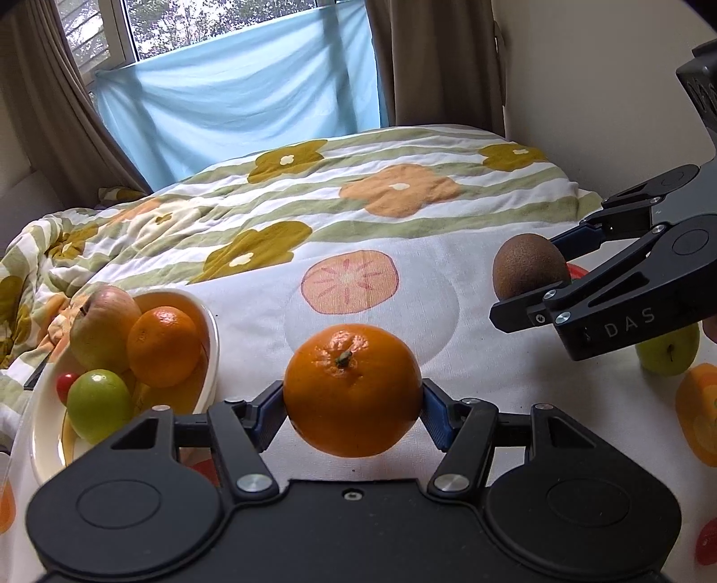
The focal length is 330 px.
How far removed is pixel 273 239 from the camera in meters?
0.68

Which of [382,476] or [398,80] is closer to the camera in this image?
[382,476]

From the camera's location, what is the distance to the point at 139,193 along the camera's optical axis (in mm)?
1289

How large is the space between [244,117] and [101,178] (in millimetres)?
800

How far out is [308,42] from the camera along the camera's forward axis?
1067 millimetres

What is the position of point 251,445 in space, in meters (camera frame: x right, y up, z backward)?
(-0.026, -0.033, -0.076)

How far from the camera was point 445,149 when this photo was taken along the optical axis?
90.6 centimetres

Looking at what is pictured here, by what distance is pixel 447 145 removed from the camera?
0.93 metres

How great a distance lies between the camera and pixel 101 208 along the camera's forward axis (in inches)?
47.90

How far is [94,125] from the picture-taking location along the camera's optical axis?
3.258 ft

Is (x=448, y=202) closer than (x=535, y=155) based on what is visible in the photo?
Yes

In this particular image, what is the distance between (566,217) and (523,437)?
0.68 m

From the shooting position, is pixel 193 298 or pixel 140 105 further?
pixel 140 105

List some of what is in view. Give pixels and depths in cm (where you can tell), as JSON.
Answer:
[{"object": "cherry tomato", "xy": [66, 384]}, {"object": "green fruit", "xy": [99, 405], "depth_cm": 16.3}, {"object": "cream bowl", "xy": [214, 332], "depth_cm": 20.7}, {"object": "blue cloth", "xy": [242, 103], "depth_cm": 120.8}, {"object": "kiwi", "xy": [529, 265], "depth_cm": 16.5}, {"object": "green apple", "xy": [668, 354]}]

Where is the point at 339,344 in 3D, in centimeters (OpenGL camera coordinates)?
(-0.5, -1.3, -12.9)

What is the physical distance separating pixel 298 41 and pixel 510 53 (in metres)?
0.87

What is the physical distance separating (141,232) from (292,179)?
1.628 feet

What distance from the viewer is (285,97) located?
4.020ft
